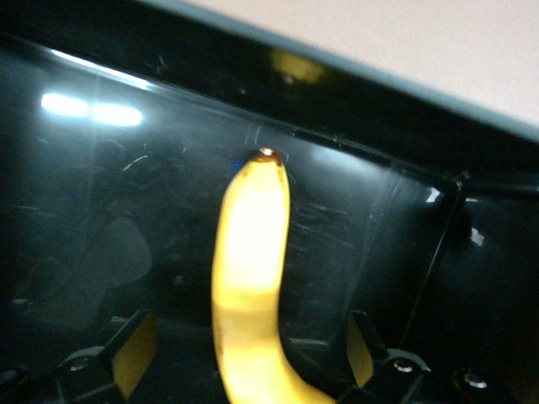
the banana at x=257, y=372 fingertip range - 1.0 in
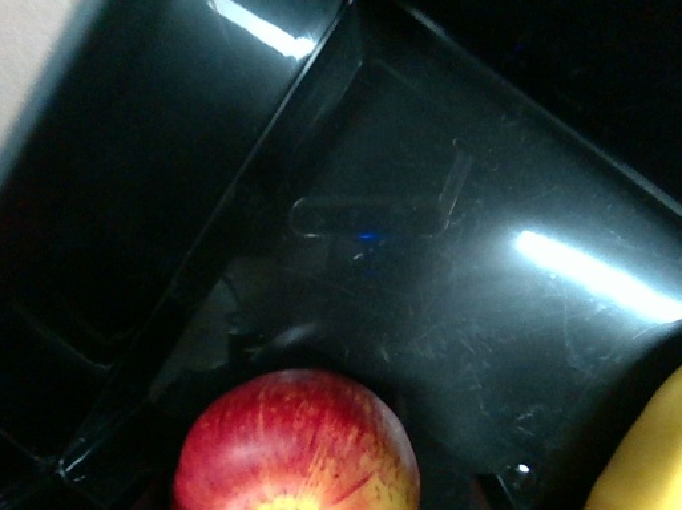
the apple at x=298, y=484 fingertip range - 1.6 in
